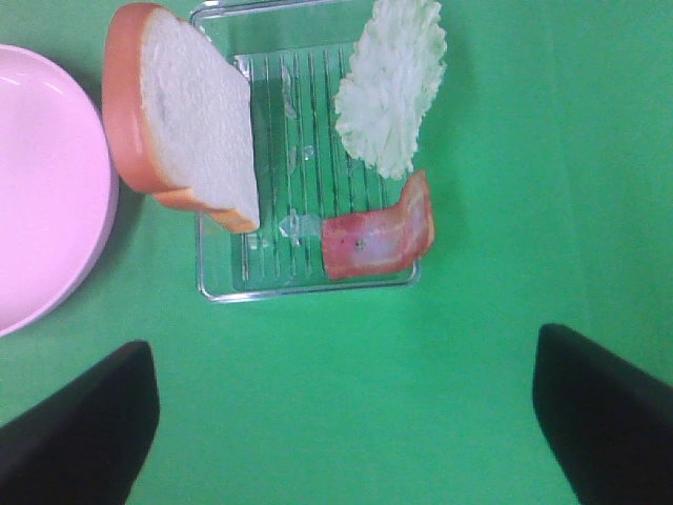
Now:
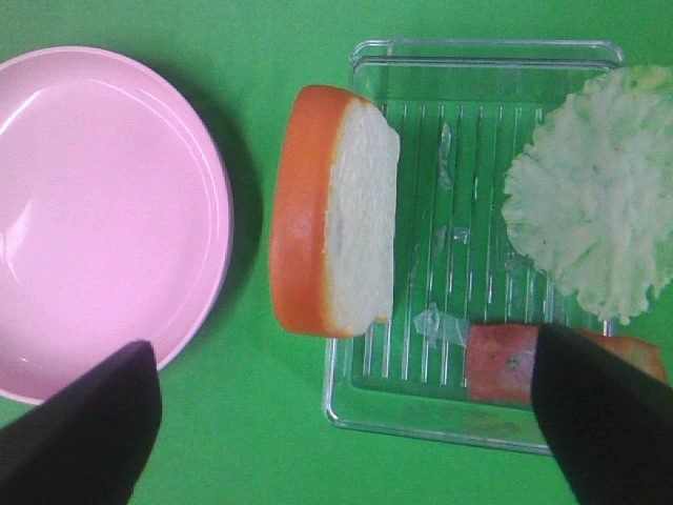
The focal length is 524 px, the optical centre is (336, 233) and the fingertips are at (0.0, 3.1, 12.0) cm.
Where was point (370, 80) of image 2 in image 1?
[216, 38]
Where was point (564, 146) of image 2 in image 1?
[366, 62]
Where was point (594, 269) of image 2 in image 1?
[393, 144]
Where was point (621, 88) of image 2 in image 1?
[390, 3]
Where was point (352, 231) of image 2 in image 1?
[179, 111]
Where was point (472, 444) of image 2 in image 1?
[330, 289]
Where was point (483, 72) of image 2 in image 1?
[300, 15]
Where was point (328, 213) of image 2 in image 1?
[143, 80]
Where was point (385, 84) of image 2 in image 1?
[230, 42]
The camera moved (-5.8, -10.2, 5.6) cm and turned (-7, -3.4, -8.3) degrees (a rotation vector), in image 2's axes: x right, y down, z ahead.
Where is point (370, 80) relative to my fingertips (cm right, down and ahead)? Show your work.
In image 1: (216, 38)
Lens distortion: small
Corrected for the turn = (216, 38) rotated by (7, 3.4, 8.3) degrees = (278, -50)
Parallax in y = -50 − 80 = -130 px
Pixels from centre = -50 − 233 = -283 px
Depth = (focal length × move down − pixels from centre × move ahead) ÷ parallax = (524 × (-10.2) − (-283) × 5.6) ÷ (-130) = (-5344.8 − (-1584.8)) ÷ (-130) = -3760 ÷ (-130) = 28.9 cm
Right of the camera = (x − centre x) × depth ÷ focal length = (370 − 336) × 28.9 ÷ 524 = 1.9 cm
Down from the camera = (y − centre y) × depth ÷ focal length = (80 − 233) × 28.9 ÷ 524 = -8.4 cm
From the fingertips = (right, down, depth) − fingertips = (1.9, -8.4, 28.9) − (0.0, 3.1, 12.0) = (1.9, -11.5, 16.9) cm
Between the fingers? no
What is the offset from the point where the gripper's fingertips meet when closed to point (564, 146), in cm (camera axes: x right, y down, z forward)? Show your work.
In image 1: (366, 62)
Lens distortion: small
Corrected for the turn = (366, 62) rotated by (7, 3.4, 8.3) degrees = (430, -4)
Parallax in y = -4 − 146 = -150 px
Pixels from centre = -4 − 233 = -237 px
Depth = (focal length × move down − pixels from centre × move ahead) ÷ parallax = (524 × (-10.2) − (-237) × 5.6) ÷ (-150) = (-5344.8 − (-1327.2)) ÷ (-150) = -4017.6 ÷ (-150) = 26.8 cm
Right of the camera = (x − centre x) × depth ÷ focal length = (564 − 336) × 26.8 ÷ 524 = 11.7 cm
Down from the camera = (y − centre y) × depth ÷ focal length = (146 − 233) × 26.8 ÷ 524 = -4.4 cm
From the fingertips = (right, down, depth) − fingertips = (11.7, -4.4, 26.8) − (0.0, 3.1, 12.0) = (11.7, -7.5, 14.8) cm
Between the fingers? no
